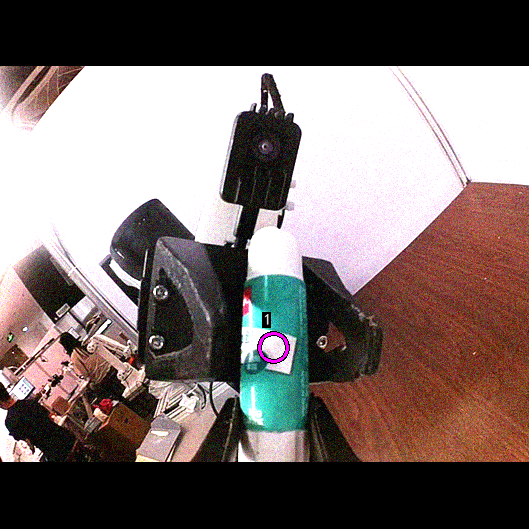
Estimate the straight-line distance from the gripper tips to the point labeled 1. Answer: The gap is 1.2 inches.
